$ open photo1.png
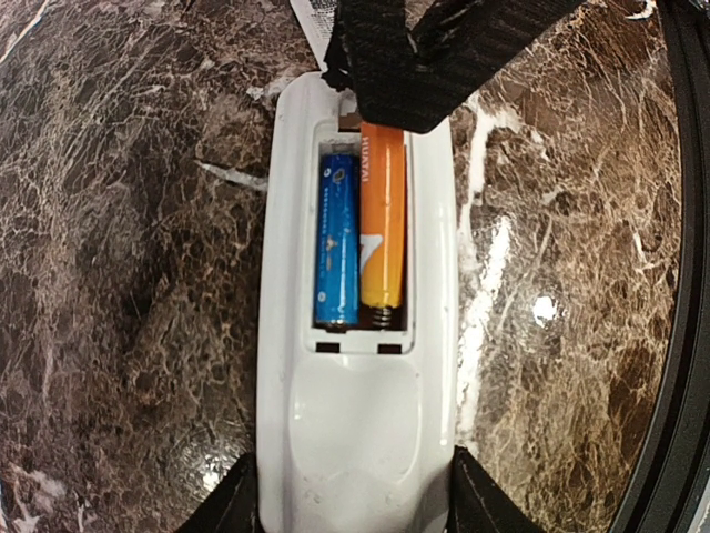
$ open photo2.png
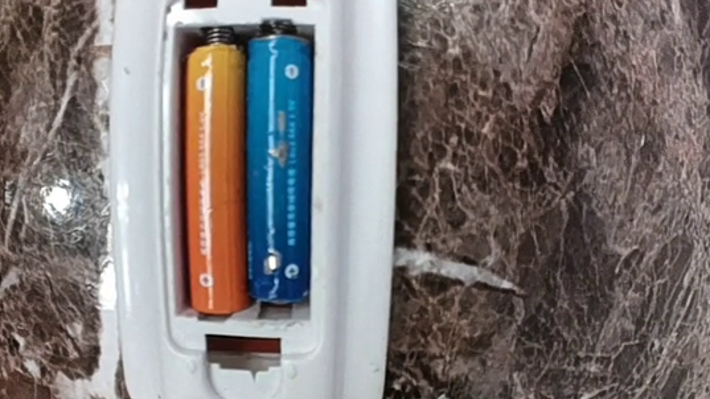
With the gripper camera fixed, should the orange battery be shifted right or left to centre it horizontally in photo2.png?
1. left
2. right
2
